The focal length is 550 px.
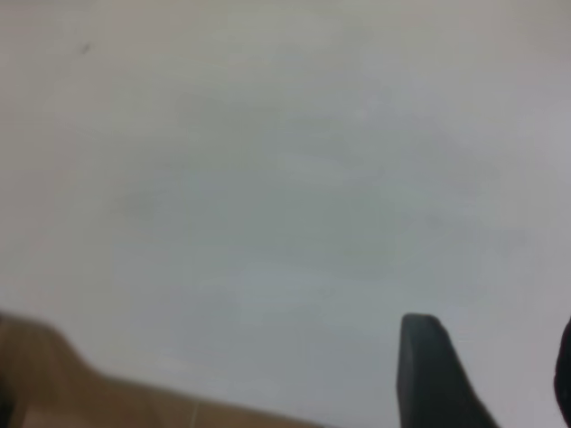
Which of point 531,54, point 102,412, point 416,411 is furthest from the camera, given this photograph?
point 531,54

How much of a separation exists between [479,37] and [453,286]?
0.261 m

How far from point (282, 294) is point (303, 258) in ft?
0.114

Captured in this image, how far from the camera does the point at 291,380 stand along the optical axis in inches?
15.83

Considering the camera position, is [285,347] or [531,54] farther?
[531,54]

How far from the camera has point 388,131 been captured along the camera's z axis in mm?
497

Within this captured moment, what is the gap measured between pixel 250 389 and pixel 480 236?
0.224 m

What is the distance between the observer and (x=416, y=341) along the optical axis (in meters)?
0.109

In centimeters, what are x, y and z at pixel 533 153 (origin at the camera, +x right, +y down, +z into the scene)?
(22.0, -5.3, 49.4)

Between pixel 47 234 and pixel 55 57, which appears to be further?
pixel 55 57

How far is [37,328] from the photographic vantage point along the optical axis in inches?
16.14

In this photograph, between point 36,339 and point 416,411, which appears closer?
point 416,411

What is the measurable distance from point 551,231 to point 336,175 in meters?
0.184

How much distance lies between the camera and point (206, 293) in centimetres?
42.6

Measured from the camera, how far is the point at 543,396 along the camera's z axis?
40.7 centimetres

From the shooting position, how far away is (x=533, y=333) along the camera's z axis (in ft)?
1.400

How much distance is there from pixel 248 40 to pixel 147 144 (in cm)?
14.5

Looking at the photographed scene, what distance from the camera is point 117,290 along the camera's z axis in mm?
424

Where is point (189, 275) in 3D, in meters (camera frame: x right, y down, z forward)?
(-0.076, 0.049, 0.431)

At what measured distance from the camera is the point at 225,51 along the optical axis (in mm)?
524

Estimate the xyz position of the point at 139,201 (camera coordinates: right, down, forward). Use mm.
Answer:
(-121, -10, 456)

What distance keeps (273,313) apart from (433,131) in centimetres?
22.2

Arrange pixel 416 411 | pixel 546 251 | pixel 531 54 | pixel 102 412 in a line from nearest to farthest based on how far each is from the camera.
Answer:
pixel 416 411 < pixel 102 412 < pixel 546 251 < pixel 531 54
